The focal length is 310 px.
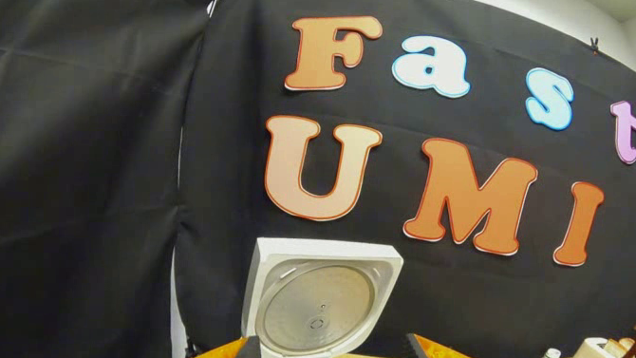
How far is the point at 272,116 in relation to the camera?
89.6cm

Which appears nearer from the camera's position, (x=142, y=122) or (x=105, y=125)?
(x=105, y=125)

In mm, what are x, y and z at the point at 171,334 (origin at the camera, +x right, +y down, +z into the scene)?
(-544, 617, 869)

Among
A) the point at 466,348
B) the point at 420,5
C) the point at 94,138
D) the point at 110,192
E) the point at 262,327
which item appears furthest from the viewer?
the point at 420,5

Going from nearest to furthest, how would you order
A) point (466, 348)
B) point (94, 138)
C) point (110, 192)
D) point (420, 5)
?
point (94, 138)
point (110, 192)
point (466, 348)
point (420, 5)

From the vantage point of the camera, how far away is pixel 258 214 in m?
0.887

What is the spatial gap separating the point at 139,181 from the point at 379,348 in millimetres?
888

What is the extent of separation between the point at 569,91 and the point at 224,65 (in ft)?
3.798

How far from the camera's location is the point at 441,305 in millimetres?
744

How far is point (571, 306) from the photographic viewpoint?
643 millimetres

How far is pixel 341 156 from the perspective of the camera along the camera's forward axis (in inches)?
33.14

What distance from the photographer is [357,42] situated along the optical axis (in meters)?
0.866

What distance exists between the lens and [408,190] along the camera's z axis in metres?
0.797

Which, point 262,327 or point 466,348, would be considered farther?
point 466,348

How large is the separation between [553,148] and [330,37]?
2.613 feet

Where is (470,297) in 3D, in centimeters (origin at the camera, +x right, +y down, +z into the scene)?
(44.0, 37.6, 72.9)

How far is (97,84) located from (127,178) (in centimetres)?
29.2

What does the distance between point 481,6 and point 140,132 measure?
1194 millimetres

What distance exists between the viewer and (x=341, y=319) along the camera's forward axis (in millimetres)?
422

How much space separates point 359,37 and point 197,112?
57.7 cm

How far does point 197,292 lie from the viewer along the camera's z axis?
901 millimetres

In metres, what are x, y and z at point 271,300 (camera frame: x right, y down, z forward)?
(-0.062, 0.176, 0.358)

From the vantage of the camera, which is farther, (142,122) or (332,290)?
(142,122)
